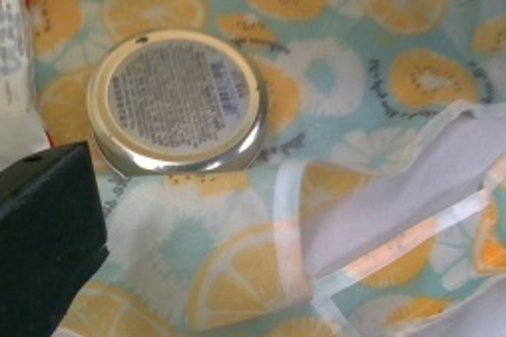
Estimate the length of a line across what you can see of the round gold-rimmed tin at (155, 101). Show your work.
Real size ≈ 6.7 cm
Edge pixels: (88, 105), (265, 96)
Size in the image = √((265 - 88)² + (105 - 96)²) = 177 px
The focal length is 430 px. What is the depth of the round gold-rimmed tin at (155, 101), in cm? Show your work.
Distance from the camera = focal length × real size / size in the image = 430 × 6.7 / 177 = 16.3 cm
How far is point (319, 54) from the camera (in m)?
0.215
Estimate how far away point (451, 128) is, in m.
0.210
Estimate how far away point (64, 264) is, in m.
0.078
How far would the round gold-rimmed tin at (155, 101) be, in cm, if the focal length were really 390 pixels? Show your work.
Distance from the camera = focal length × real size / size in the image = 390 × 6.7 / 177 = 14.8 cm
